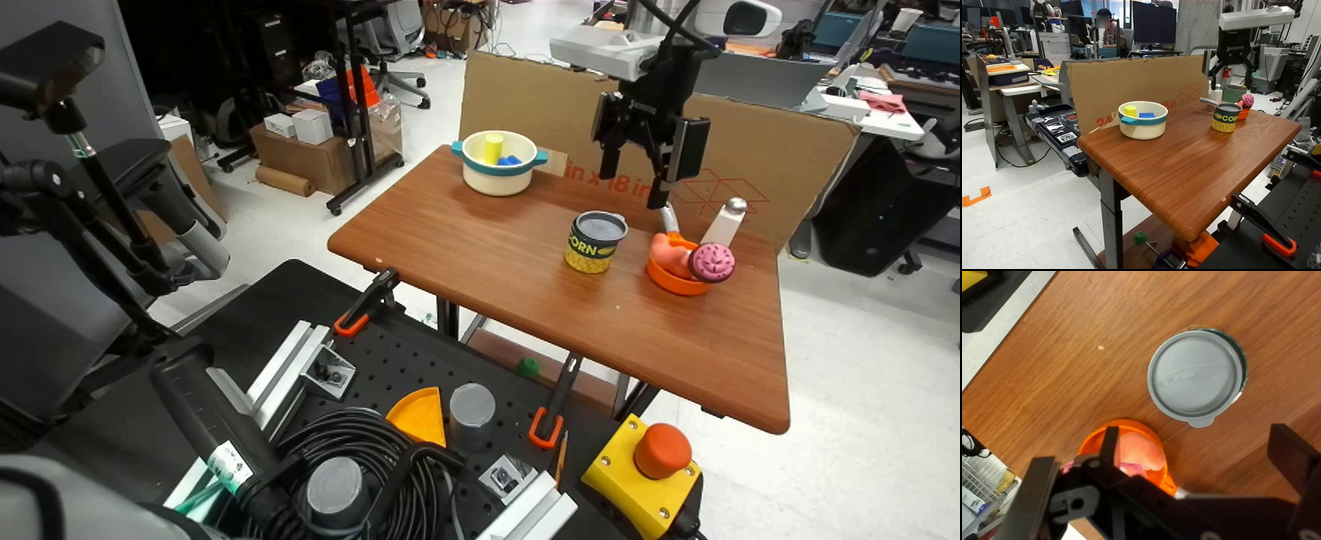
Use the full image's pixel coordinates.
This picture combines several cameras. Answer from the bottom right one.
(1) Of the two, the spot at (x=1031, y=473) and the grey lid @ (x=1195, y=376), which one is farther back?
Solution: The grey lid @ (x=1195, y=376)
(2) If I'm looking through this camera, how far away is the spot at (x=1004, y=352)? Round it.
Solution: 0.28m
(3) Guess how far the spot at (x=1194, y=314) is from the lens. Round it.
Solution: 0.24m
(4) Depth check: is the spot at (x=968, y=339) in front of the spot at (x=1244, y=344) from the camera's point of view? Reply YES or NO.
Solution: NO
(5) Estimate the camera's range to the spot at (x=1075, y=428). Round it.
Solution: 0.30m
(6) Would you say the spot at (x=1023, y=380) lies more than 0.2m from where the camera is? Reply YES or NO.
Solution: YES
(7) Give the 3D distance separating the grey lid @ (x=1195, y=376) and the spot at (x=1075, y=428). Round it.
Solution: 0.15m
